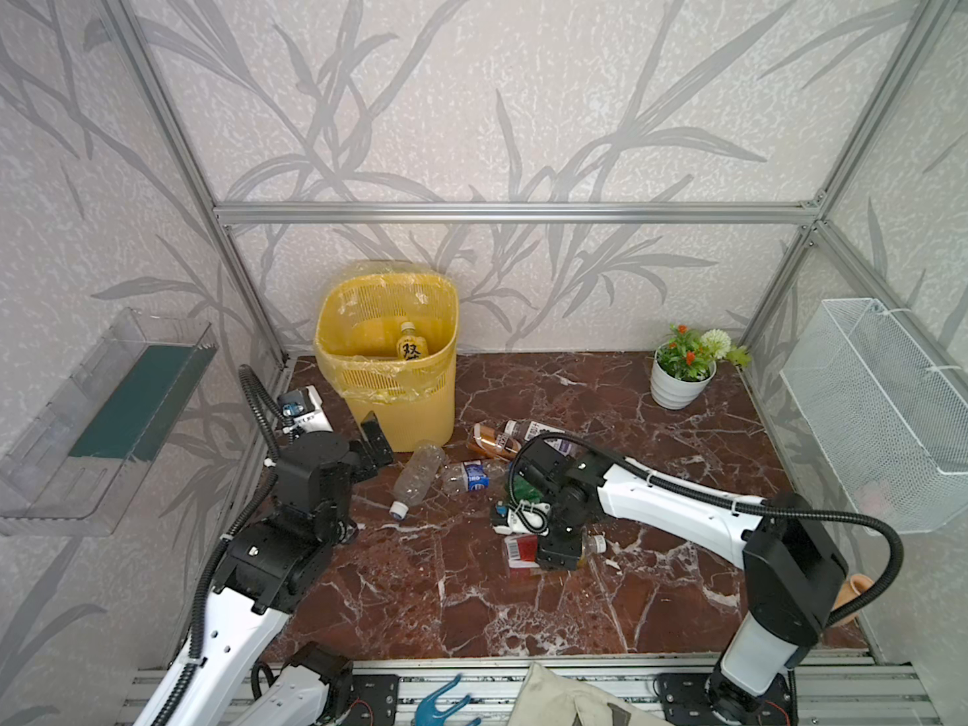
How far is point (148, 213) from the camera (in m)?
0.81
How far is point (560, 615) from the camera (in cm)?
83.4
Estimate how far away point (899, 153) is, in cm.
80.6
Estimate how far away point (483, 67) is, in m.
0.79
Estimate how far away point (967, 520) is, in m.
0.69
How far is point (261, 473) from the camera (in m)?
1.02
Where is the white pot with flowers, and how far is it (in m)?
(683, 366), 1.052 m
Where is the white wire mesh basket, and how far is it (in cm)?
(914, 453), 63.2 cm
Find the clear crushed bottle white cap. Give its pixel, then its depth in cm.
(418, 477), 95.1 cm
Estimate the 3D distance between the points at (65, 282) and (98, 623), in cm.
48.6
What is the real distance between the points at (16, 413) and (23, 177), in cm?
28.8
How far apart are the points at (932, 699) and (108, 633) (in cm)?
126.2
